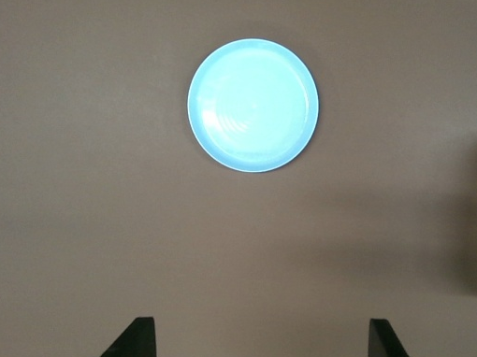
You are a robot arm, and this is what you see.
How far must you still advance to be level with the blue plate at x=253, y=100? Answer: Around 379 mm forward.
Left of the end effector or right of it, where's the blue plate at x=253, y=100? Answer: left
